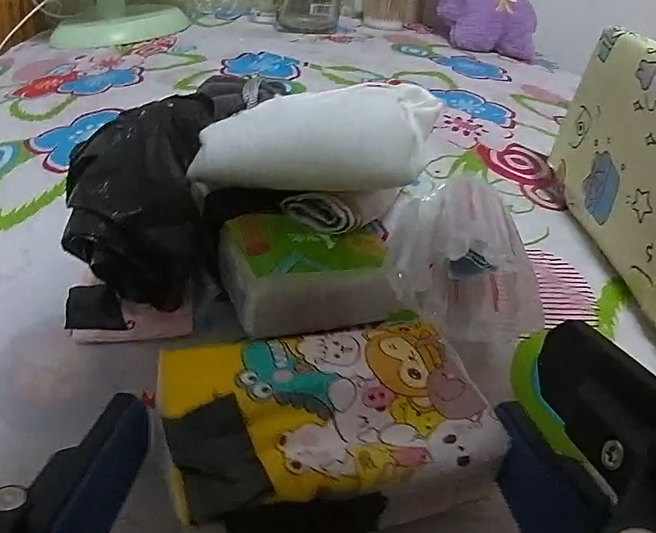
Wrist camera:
Give me the depth of the flat yellow cartoon-print packet at (x=333, y=428). Roughly is fine. 0.10 metres
Identify whichever of pixel (x=650, y=417) and the black bag at (x=135, y=198) lies farther from the camera. the black bag at (x=135, y=198)
Which sits in front relative to the camera, pixel (x=411, y=504) or pixel (x=247, y=47)? pixel (x=411, y=504)
Say the depth of pixel (x=8, y=293). Roughly is fine. 0.16 metres
If you stretched a string from pixel (x=402, y=79) straight to the flat yellow cartoon-print packet at (x=333, y=428), how long would it be? Roughly is fine. 0.35 metres
Quick one: depth of pixel (x=122, y=312)? Roughly is fine. 0.15 metres
